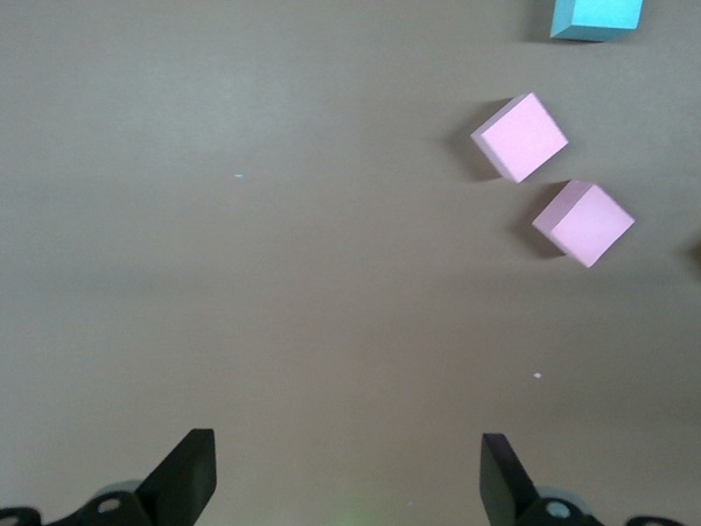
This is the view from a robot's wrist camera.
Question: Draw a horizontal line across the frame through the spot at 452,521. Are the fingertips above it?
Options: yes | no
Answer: yes

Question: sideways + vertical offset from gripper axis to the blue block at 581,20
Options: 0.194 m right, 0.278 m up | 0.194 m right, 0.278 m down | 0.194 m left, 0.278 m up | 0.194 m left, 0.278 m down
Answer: 0.194 m right, 0.278 m up

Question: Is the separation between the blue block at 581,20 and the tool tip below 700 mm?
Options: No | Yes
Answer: Yes

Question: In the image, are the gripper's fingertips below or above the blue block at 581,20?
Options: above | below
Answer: below

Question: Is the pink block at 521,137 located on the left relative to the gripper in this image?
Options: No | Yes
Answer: No

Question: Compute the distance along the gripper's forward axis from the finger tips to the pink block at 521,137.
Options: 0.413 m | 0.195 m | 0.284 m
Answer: 0.284 m

